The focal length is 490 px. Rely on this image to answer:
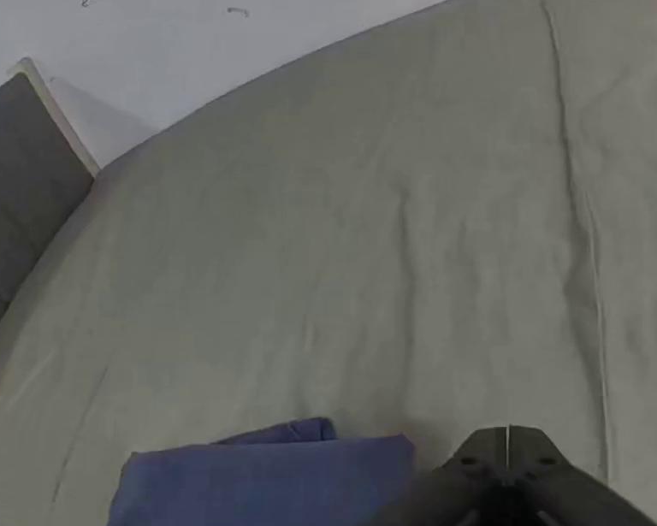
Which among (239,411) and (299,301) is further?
(299,301)

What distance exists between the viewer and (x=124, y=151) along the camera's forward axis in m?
1.30

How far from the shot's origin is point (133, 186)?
0.96m

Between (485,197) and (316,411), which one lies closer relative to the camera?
(316,411)

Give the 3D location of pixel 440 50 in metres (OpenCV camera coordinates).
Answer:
(0.155, -0.325, 0.686)

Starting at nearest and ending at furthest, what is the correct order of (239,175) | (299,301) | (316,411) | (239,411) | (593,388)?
(593,388) → (316,411) → (239,411) → (299,301) → (239,175)

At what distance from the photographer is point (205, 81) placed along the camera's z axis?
1152 mm

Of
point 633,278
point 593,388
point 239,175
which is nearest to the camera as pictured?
point 593,388

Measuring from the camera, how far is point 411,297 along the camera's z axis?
34.1 cm

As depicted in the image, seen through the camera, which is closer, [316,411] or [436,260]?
[316,411]

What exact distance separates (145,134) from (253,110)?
52.1cm

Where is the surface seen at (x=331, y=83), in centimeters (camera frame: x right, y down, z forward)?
(-0.7, -29.9, 79.5)

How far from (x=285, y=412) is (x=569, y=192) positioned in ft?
0.86

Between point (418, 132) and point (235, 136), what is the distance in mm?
414

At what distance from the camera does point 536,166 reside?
1.226 ft

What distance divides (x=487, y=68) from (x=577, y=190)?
0.996 feet

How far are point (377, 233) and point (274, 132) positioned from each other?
383mm

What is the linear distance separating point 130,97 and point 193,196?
673mm

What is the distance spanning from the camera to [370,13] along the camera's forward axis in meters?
1.00

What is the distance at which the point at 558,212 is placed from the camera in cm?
32.4

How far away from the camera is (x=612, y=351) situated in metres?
0.23

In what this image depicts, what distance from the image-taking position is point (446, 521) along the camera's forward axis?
7.5 cm

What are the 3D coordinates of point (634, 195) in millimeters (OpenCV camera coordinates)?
(216, -48, 295)
